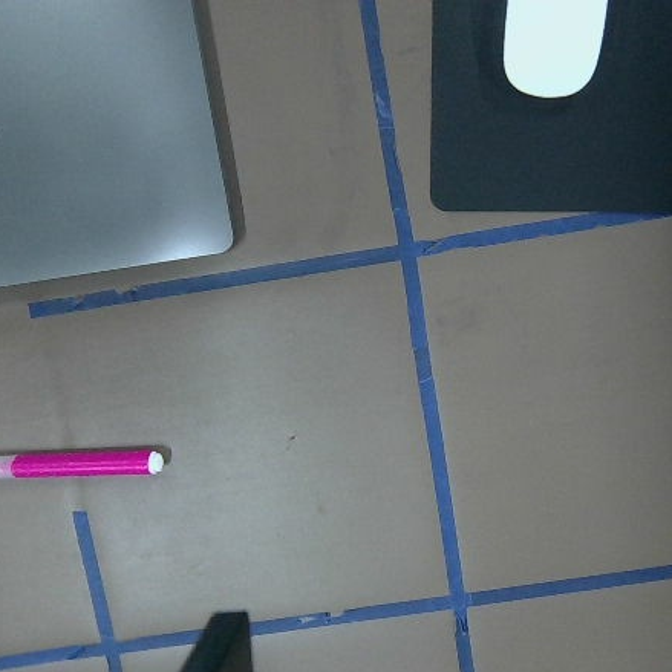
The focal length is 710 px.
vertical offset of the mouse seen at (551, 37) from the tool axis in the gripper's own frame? up by 23.1cm
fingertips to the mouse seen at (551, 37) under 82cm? yes
